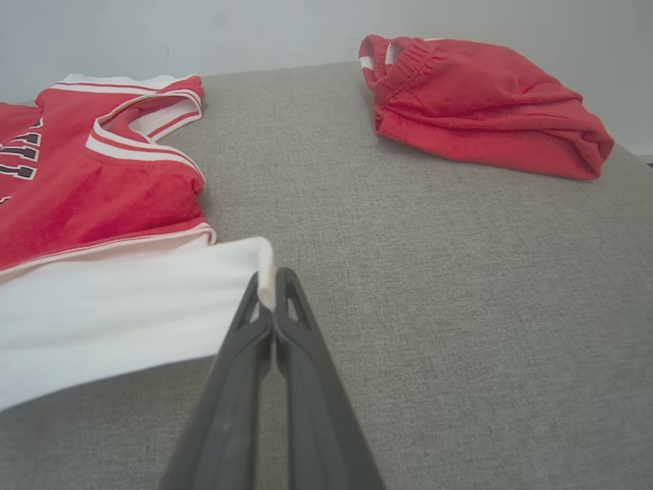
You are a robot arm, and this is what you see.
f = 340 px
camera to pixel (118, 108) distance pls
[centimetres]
around 24.7 centimeters
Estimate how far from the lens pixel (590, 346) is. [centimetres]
around 14.9 centimeters
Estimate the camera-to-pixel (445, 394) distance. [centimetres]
around 13.2 centimeters
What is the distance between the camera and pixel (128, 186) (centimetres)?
around 17.8 centimeters
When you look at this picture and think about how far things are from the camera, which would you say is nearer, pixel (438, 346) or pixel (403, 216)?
pixel (438, 346)
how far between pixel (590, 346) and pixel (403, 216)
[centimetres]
around 10.3 centimeters
